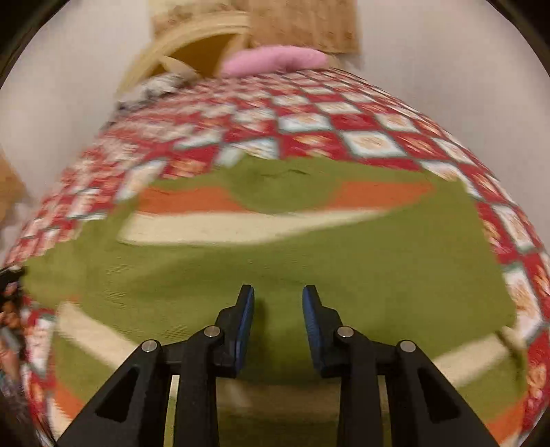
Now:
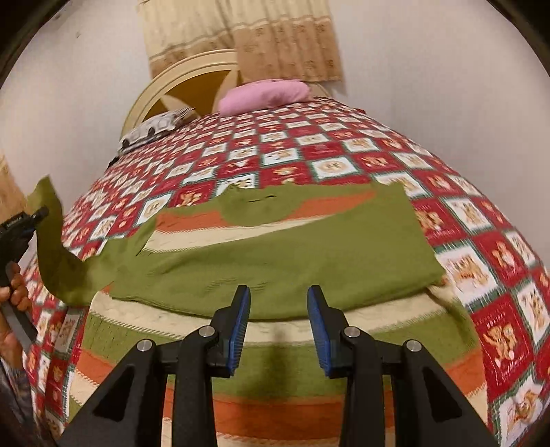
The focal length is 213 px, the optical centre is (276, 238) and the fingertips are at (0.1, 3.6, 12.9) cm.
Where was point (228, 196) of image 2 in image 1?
[237, 166]
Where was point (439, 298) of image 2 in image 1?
[508, 341]
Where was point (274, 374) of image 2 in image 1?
out of view
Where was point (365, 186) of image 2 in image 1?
[417, 174]
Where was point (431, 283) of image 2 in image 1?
[504, 322]
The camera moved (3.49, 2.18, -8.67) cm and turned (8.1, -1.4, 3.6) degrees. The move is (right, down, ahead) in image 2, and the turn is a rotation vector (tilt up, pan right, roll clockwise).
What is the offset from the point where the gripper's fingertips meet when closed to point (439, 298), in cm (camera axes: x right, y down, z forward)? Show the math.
Same point in image 1: (508, 341)
Lens distortion: too large to triangulate
Depth ≈ 14.0 cm
Right of the camera ≈ 14.3 cm
Down from the camera ≈ 5.3 cm
Offset = (right, down, depth) − fingertips = (14.3, 5.3, 14.0) − (0.1, 3.6, 12.9) = (14.2, 1.7, 1.1) cm
Between the fingers? no
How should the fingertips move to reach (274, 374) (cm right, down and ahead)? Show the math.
Same point in image 1: out of view, so can't triangulate
Depth ≈ 13.6 cm
Right of the camera ≈ -0.1 cm
Down from the camera ≈ 10.2 cm
Offset = (right, down, depth) − fingertips = (-0.1, 10.2, 13.6) − (0.1, 3.6, 12.9) = (-0.2, 6.6, 0.7) cm
Between the fingers? no
